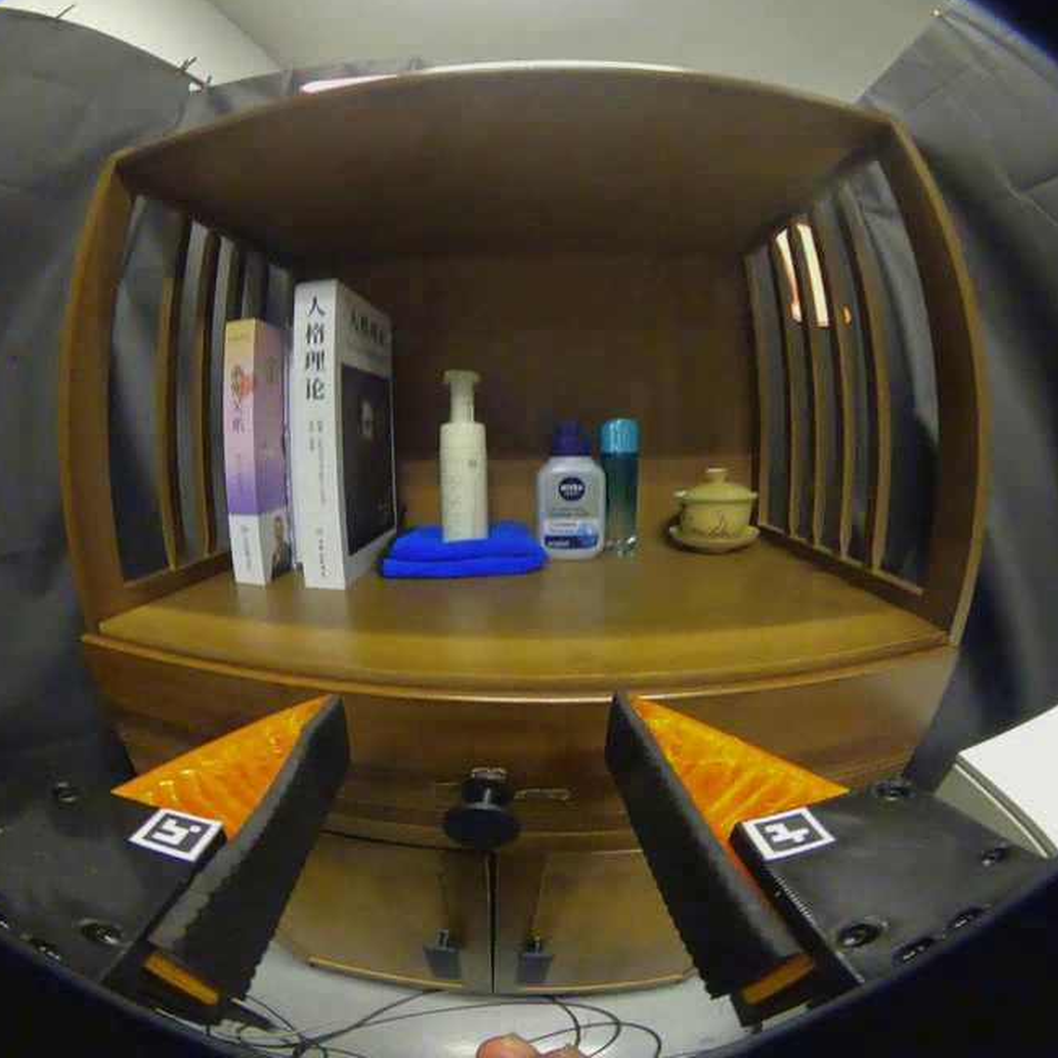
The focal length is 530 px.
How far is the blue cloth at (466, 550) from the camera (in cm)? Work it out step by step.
Real size ≈ 12.6 cm
Edges: (388, 555), (540, 546)
Apparent size = √((540 − 388)² + (555 − 546)²) = 152 px
Distance from the camera = focal length × real size ÷ apparent size = 530 × 12.6 ÷ 152 = 43.9 cm
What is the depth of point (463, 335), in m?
0.57
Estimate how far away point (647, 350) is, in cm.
54.6
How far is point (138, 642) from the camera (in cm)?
27.1
